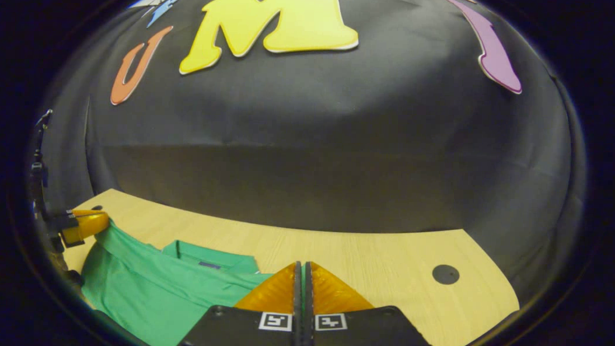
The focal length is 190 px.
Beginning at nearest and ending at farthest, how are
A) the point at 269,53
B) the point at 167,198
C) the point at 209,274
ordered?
1. the point at 209,274
2. the point at 269,53
3. the point at 167,198

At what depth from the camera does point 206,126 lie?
0.28 metres

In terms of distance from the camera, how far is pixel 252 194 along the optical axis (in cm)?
31.6

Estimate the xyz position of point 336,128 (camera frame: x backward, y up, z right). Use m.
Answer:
(-0.250, 0.070, 0.040)

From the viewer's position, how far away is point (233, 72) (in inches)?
9.78

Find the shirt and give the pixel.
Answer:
(153, 298)

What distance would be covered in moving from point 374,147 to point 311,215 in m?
0.17

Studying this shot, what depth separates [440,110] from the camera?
213 mm

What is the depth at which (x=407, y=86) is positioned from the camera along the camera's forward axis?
210mm

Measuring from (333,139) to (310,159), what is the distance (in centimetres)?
4.7

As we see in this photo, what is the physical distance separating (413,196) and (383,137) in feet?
0.44

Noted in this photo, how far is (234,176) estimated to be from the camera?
0.993ft

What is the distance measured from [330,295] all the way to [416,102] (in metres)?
0.28

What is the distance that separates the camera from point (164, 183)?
0.33 meters

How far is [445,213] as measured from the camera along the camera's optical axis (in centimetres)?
29.4

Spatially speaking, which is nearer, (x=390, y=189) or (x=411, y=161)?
(x=411, y=161)

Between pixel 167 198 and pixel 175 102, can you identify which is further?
pixel 167 198

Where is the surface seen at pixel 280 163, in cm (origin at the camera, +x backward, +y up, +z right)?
(-28.3, 1.6, -4.1)
